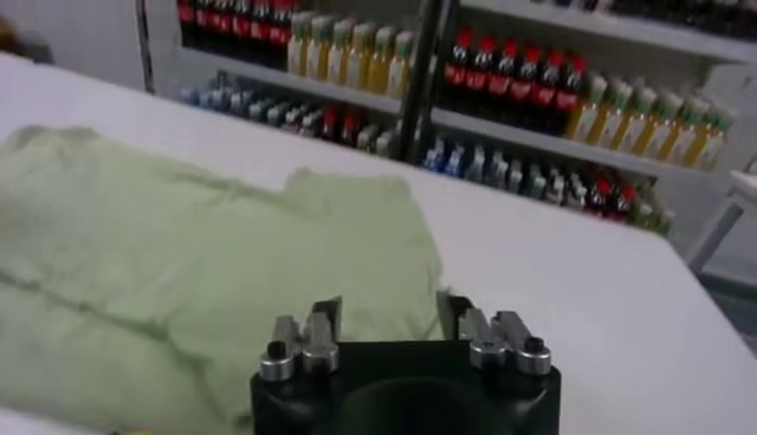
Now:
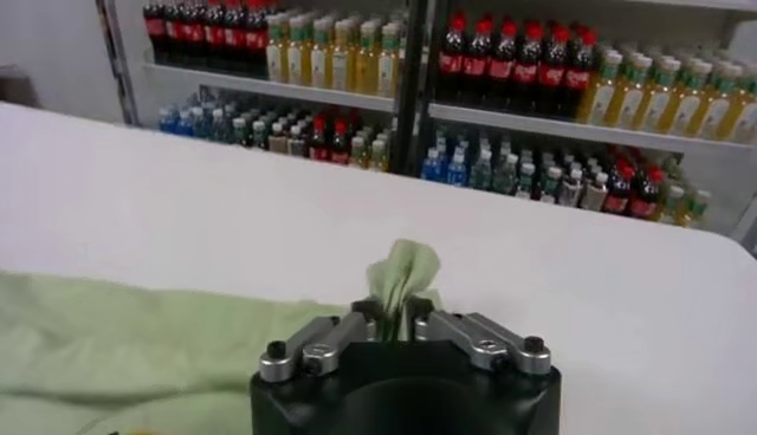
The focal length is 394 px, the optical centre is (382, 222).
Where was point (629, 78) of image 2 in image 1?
[612, 104]
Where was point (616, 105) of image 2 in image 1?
[598, 127]
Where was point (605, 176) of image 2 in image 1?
[584, 190]
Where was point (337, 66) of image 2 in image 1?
[351, 67]
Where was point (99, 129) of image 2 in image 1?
[151, 101]
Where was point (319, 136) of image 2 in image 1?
[329, 129]
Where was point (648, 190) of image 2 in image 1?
[621, 206]
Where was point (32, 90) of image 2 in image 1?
[50, 57]
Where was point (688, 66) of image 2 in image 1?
[663, 99]
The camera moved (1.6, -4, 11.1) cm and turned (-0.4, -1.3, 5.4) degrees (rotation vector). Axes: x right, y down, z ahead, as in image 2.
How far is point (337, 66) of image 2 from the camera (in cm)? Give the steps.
Same point in image 1: (351, 67)
Lens distortion: small
Without the rotation = (351, 67) rotated by (0.4, 1.3, -5.4) degrees = (345, 67)
Disparity in x = 345 − 337 = 8 px, too small to triangulate
Estimated depth ≈ 120.1 cm
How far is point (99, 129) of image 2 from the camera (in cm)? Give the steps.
Same point in image 1: (151, 101)
Lens distortion: small
Without the rotation = (151, 101) rotated by (0.4, 1.3, -5.4) degrees = (152, 121)
Disparity in x = 152 − 99 = 53 px
Pixels from centre = 152 − 382 = -230 px
Depth = (focal length × move right − pixels from centre × move ahead) ÷ disparity = (394 × 1.6 − (-230) × 11.1) ÷ 53 = (630.4 − (-2553)) ÷ 53 = 3183.4 ÷ 53 = 60.1 cm
